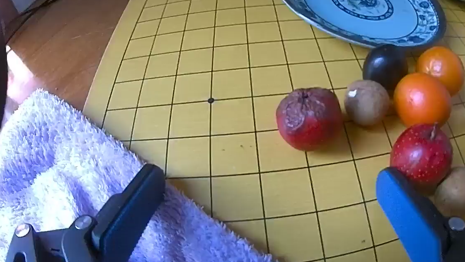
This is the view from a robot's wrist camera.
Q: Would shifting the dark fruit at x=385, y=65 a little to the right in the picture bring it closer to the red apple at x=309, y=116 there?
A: no
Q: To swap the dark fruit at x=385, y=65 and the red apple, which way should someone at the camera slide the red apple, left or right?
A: right
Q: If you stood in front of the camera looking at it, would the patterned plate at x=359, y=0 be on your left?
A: yes
